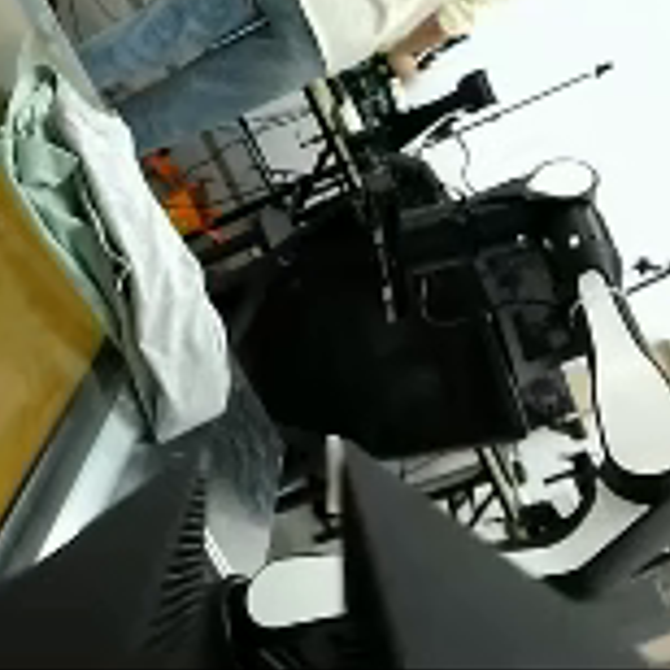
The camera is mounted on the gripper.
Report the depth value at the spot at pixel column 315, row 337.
1.803 m

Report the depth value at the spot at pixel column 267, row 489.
1.205 m

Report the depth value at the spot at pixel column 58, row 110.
0.937 m

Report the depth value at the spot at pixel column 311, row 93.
2.485 m

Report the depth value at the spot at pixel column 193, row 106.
2.134 m

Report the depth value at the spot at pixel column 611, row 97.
4.401 m

